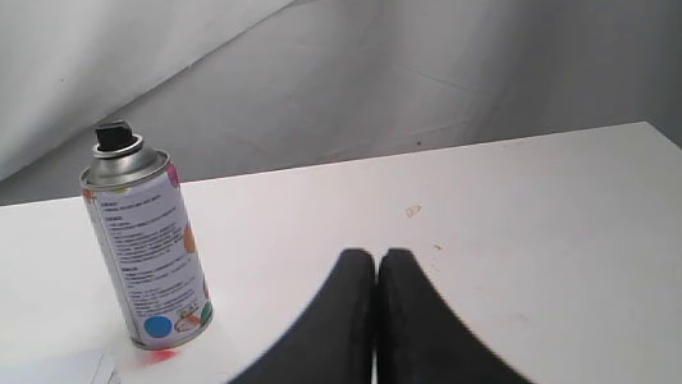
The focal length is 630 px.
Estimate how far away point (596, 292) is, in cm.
44.6
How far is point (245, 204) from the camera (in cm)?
64.4
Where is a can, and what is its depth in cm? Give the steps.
Position in the image: (131, 186)
Endpoints: (111, 123), (179, 343)
Apparent span = √((179 − 111)² + (343 − 123)²) = 230 px
Real span ≈ 16.1 cm
Depth = focal length × real span ÷ apparent span = 630 × 16.1 ÷ 230 = 44.1 cm
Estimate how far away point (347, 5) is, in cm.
93.1
